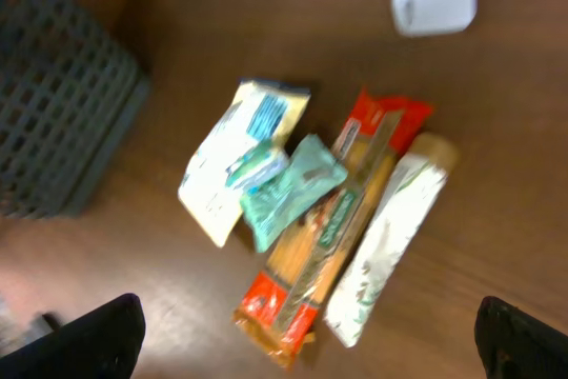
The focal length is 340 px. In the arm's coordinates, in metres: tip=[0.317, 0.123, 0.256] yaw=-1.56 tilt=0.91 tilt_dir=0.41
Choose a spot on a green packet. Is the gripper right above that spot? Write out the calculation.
Green packet: at (315, 174)
Spot straight below the gripper: (436, 324)
Offset right in the picture ≈ -0.096 m
Offset up in the picture ≈ 0.146 m
Picture right, in the arm's axes = (cos(yaw), sin(yaw)) = (cos(-1.56), sin(-1.56)) = (0.011, -1.000)
Picture up, in the arm's axes = (-sin(yaw), cos(yaw)) = (1.000, 0.011)
Move = offset right * picture right + offset up * picture up = -0.096 * (0.011, -1.000) + 0.146 * (1.000, 0.011) = (0.145, 0.098) m
New position = tip + move = (0.317, 0.123) + (0.145, 0.098) = (0.462, 0.221) m
Distance to move = sqrt(0.145^2 + 0.098^2) = 0.175 m
Lined up (within 0.02 m)? 0.175 >= 0.02, so no
